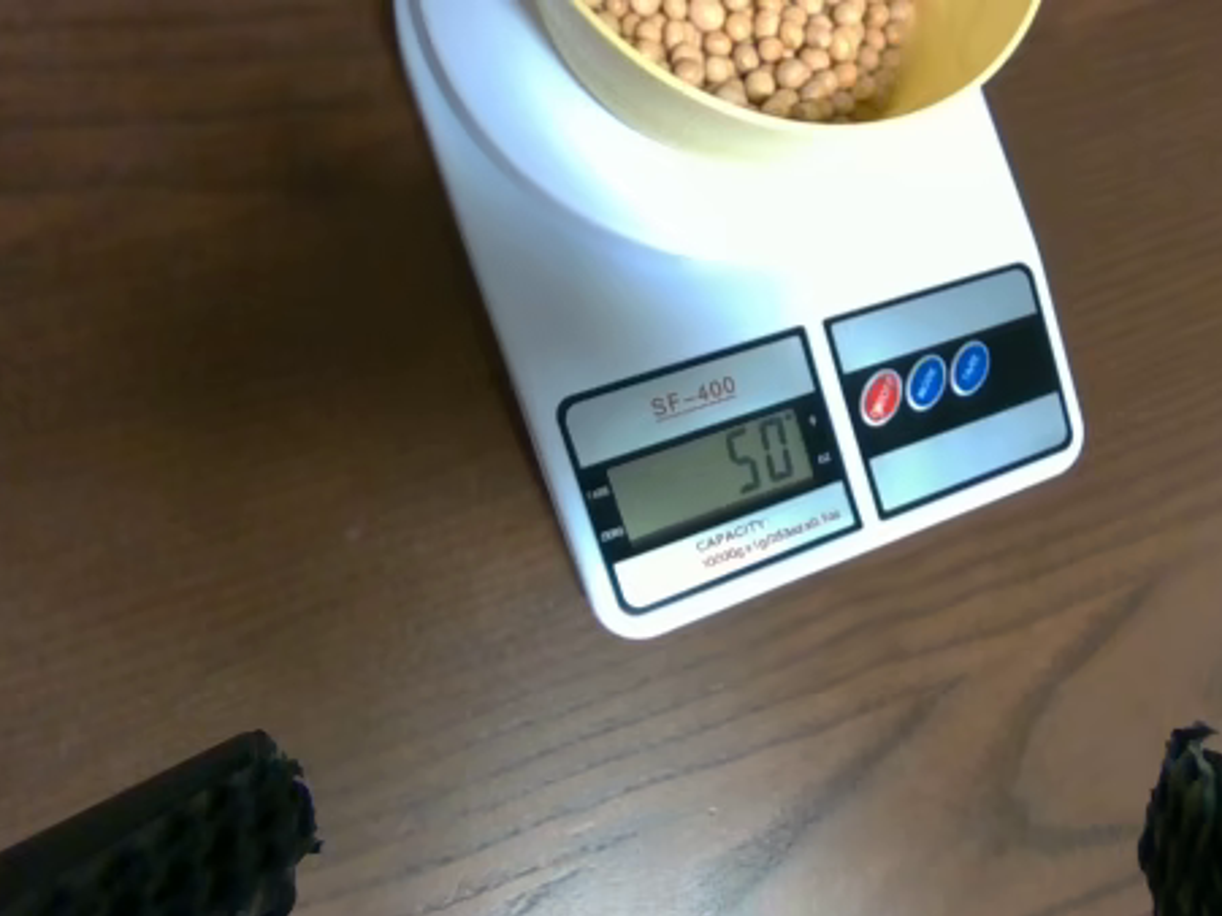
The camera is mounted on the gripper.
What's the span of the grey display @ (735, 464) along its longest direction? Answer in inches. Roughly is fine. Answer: 2
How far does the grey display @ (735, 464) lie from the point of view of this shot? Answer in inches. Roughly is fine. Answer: 9
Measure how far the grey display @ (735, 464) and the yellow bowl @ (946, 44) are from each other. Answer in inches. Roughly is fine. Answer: 4
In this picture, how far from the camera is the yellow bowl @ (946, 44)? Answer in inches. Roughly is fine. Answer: 8
